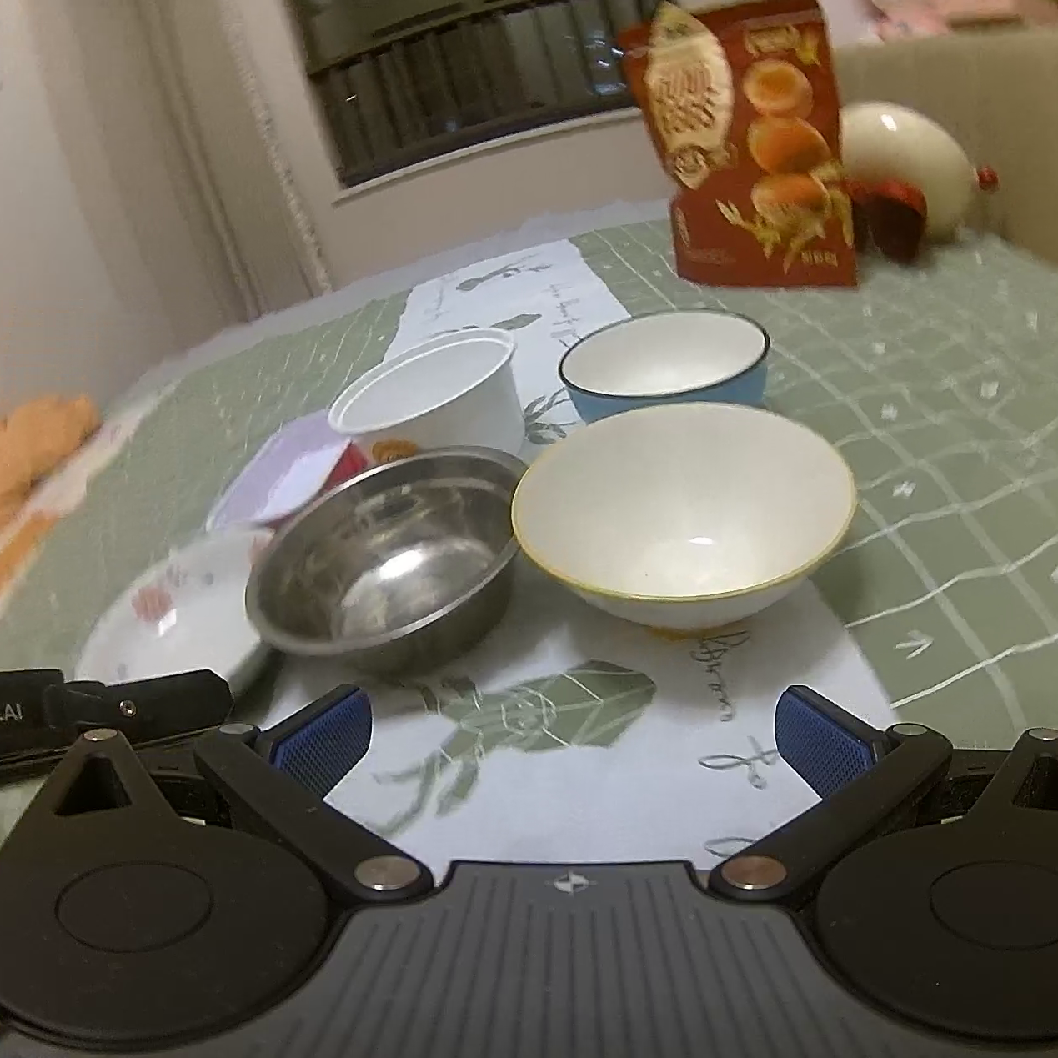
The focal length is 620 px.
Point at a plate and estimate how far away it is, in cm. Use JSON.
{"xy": [172, 614], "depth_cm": 40.2}
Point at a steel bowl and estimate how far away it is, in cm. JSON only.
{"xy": [388, 556], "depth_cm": 37.7}
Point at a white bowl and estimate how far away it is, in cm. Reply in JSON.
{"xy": [680, 514], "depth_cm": 32.8}
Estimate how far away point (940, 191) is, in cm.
57.7
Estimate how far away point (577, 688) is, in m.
0.285
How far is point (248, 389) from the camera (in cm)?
84.8
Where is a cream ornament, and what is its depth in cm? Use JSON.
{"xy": [905, 168], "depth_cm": 57.4}
